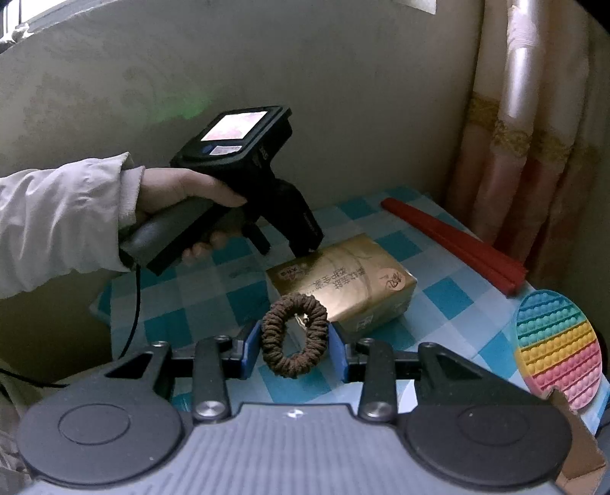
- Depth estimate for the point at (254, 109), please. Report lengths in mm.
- 245 millimeters.
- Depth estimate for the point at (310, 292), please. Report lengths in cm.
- Roughly 26.5 centimeters.
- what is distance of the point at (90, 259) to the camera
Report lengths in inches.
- About 7.1 inches.
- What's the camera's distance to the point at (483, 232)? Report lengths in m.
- It's about 0.461 meters away.
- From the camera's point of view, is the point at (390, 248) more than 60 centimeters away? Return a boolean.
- False
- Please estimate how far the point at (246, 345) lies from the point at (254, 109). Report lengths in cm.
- Straight line: 22.5 centimeters.
